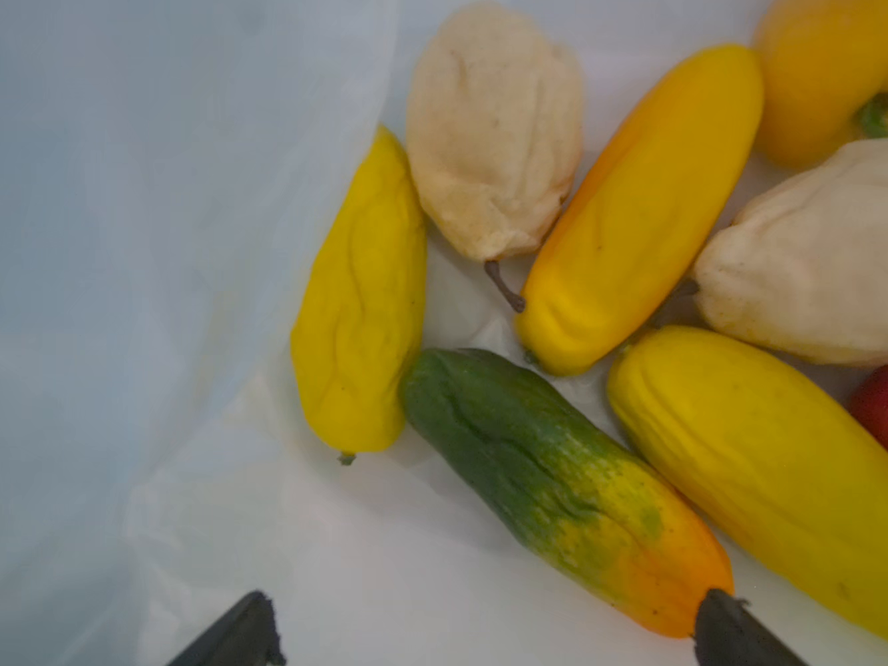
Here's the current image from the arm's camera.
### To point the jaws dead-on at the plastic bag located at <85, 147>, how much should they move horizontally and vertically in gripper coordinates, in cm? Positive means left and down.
(19.8, -7.8)

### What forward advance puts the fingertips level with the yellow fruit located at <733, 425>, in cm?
5.8

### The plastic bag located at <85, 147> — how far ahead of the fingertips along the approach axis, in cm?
18.3

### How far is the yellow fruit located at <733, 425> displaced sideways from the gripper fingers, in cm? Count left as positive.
-8.3

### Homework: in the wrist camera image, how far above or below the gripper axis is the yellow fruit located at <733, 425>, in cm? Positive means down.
-0.7

